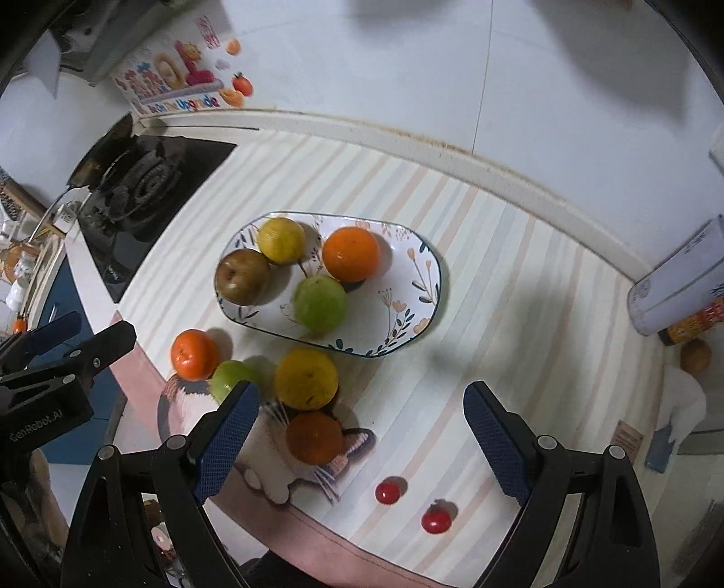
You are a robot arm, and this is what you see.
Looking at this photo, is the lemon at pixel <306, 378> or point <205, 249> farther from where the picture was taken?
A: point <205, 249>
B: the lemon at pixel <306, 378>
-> A
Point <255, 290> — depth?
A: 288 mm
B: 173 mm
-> A
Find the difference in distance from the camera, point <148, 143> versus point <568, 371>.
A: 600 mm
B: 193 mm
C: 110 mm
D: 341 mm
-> D
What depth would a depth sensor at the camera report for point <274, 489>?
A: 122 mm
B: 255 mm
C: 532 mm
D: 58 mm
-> B
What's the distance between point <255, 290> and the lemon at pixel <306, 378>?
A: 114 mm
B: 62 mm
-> A
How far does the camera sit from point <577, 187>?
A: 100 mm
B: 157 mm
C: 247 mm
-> C
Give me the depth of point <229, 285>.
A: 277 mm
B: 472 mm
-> A
